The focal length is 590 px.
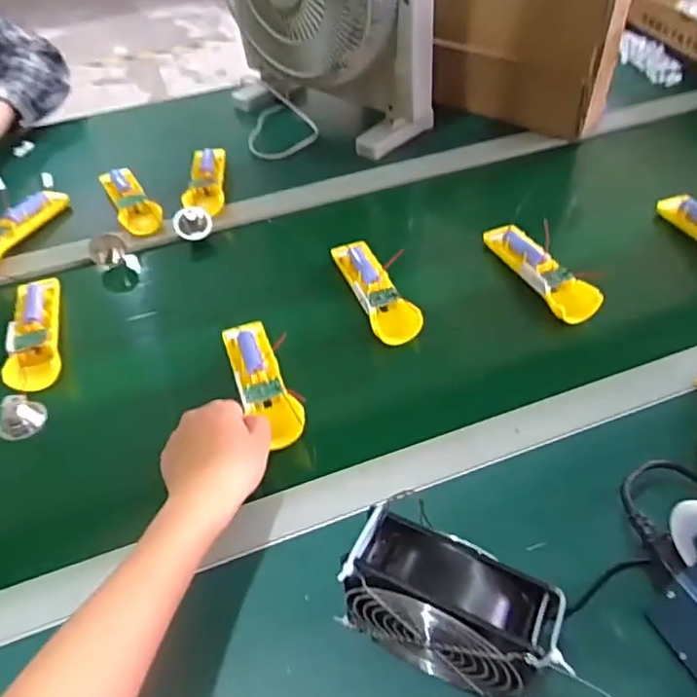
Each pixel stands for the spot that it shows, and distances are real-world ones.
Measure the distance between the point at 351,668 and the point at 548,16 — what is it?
78.0 cm

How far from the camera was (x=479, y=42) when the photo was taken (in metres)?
0.842

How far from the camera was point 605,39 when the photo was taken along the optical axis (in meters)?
0.768

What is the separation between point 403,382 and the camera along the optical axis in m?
0.822

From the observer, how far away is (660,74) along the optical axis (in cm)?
99.2

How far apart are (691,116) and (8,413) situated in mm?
1047

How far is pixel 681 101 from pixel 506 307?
0.526 m

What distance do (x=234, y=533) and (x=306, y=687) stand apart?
12.7 centimetres

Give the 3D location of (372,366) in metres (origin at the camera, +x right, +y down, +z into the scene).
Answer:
(0.034, 0.026, 0.840)

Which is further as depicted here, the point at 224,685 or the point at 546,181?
the point at 546,181

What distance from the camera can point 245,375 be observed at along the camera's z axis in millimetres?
563

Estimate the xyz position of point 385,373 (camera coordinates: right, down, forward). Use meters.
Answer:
(0.053, 0.035, 0.833)

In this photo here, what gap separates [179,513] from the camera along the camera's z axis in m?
0.401

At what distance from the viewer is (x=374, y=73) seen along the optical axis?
849mm

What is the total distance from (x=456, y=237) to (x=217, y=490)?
0.721 metres

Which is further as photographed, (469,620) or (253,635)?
(253,635)

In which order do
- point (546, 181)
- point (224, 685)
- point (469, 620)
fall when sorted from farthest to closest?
point (546, 181) → point (224, 685) → point (469, 620)

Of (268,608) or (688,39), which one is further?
(688,39)

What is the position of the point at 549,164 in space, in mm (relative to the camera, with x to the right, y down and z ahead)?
(308, -282, 906)

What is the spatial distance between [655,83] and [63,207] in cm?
95.3

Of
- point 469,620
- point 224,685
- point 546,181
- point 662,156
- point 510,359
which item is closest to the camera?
point 469,620

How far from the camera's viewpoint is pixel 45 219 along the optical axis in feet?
2.566

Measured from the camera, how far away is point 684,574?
0.377 meters
